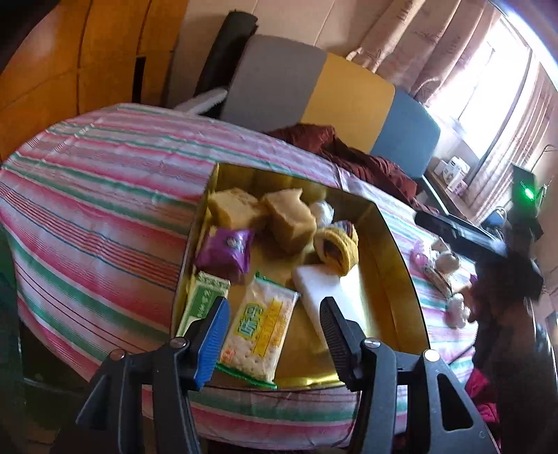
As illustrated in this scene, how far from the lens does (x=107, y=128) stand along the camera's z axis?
0.356m

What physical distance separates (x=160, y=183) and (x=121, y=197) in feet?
0.222

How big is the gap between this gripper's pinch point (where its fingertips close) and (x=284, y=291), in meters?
0.088

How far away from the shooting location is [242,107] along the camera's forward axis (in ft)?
2.829

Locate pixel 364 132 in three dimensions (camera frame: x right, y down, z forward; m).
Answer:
(0.439, -0.542, 0.879)

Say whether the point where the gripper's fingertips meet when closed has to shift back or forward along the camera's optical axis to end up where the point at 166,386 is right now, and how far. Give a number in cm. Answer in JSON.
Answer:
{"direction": "back", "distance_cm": 8.2}

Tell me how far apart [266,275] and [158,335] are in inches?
5.51

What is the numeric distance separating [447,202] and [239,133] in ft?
3.892

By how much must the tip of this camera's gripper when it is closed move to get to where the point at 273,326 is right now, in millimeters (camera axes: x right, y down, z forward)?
(0, 40, 57)

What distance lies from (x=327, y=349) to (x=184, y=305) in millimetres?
158

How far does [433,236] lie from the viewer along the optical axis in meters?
0.508

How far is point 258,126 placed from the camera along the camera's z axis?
3.010ft

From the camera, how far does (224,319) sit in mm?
102

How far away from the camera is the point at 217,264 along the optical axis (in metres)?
0.220

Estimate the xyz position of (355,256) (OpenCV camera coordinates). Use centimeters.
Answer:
(10.5, 1.5, 26.2)

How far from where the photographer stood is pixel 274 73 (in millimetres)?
754

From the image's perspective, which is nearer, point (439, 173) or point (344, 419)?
point (344, 419)

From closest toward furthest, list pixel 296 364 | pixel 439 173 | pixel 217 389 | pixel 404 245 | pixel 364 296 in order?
pixel 217 389 → pixel 296 364 → pixel 364 296 → pixel 404 245 → pixel 439 173

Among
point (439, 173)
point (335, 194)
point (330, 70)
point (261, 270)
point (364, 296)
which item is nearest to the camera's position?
point (261, 270)

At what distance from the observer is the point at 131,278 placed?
19.4cm

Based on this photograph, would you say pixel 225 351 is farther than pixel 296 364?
No

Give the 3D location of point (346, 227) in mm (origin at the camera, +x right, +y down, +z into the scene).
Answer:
(97, -22, 274)

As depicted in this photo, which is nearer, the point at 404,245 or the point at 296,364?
the point at 296,364

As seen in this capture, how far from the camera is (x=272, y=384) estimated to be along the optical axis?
0.518ft

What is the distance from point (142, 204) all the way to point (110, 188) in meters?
0.077

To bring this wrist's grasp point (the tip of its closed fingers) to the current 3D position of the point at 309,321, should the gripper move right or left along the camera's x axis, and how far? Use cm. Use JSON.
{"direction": "right", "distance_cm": 4.0}
